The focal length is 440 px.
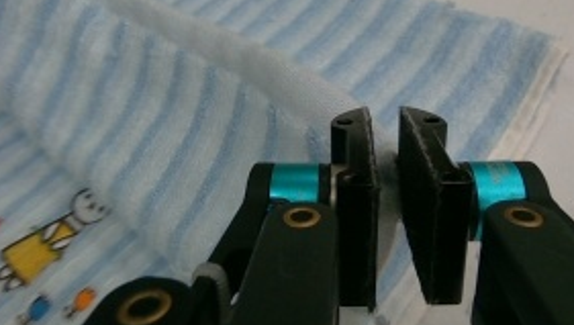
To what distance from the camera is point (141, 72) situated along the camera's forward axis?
0.637 feet

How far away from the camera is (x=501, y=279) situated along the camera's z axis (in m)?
0.06

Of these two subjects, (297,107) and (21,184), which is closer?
(297,107)

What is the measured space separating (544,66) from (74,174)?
215 mm

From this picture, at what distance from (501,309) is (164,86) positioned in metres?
0.16

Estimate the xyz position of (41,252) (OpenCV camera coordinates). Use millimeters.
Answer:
(-95, 35, 188)

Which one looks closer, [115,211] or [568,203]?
[568,203]

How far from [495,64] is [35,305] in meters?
0.21

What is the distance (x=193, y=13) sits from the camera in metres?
0.26

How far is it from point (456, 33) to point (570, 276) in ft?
0.60

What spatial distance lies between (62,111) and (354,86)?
0.13 metres

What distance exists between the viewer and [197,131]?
178 mm

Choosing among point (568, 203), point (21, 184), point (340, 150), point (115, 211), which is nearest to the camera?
point (340, 150)

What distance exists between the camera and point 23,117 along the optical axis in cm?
21.9

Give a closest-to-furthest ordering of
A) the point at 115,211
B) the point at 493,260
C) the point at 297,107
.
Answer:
the point at 493,260, the point at 297,107, the point at 115,211

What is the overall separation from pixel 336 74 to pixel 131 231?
0.11 m

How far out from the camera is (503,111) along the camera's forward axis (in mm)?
180

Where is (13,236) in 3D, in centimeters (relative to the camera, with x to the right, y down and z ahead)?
(-11.0, 2.9, 19.5)

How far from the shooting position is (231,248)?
7.2 cm

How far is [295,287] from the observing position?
5.4 cm

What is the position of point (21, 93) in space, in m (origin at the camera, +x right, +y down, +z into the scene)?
(-0.121, -0.033, 0.216)

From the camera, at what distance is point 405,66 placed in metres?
0.20
